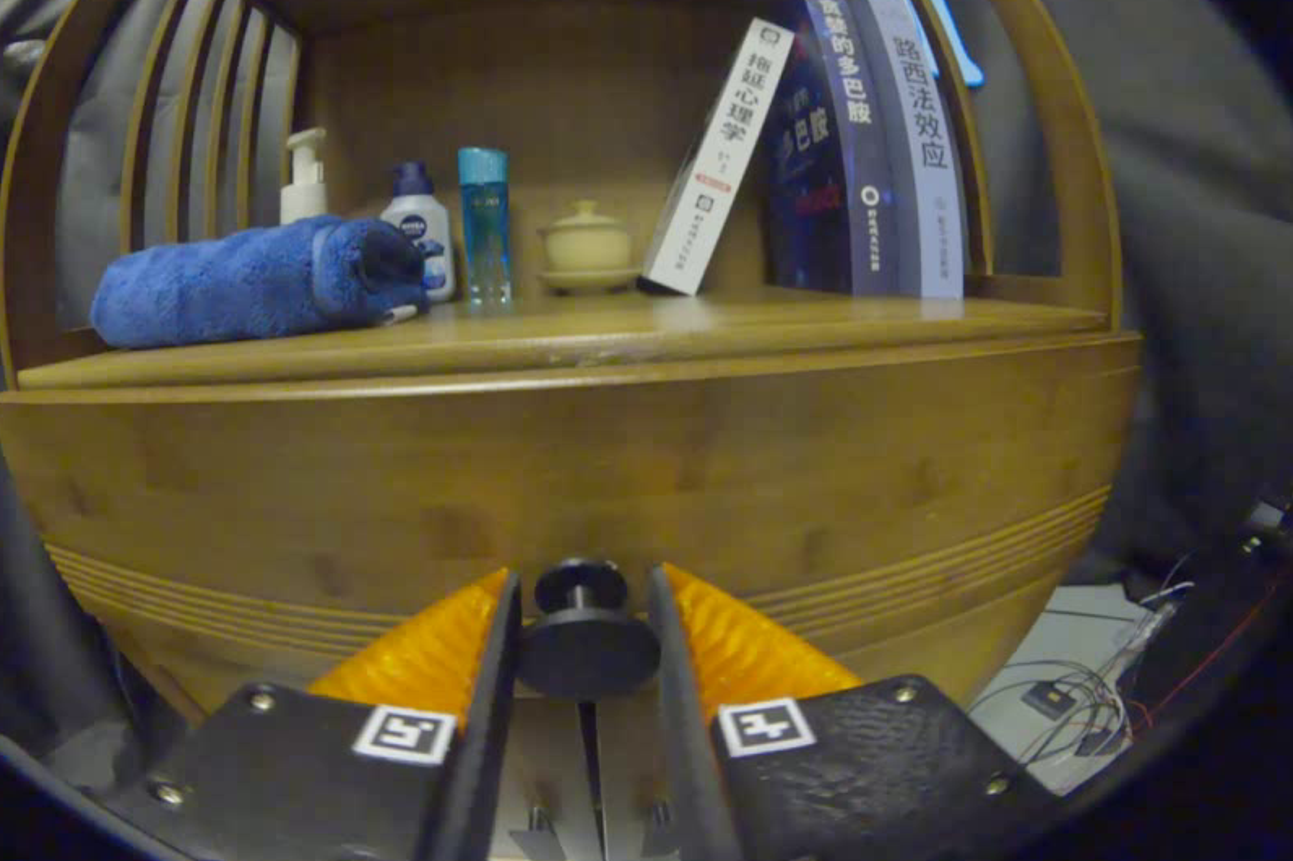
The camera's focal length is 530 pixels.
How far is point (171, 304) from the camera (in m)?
0.196
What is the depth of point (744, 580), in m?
0.152
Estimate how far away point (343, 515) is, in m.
0.141
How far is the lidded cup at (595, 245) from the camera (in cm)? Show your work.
Physical size: about 6.8 cm
Opposite edges: (545, 250), (632, 242)
Size in pixels = sqrt((632 - 545)^2 + (250 - 242)^2) = 87 px
Depth = focal length * physical size / size in pixels = 530 * 6.8 / 87 = 41.4 cm
